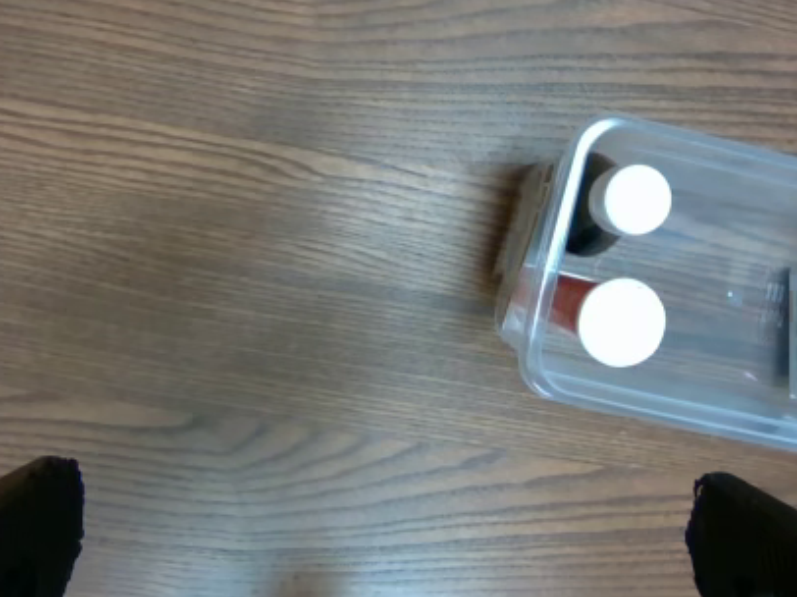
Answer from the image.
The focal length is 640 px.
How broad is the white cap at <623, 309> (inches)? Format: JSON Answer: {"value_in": 1.3}
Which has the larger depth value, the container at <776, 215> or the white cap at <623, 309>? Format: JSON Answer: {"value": "container"}
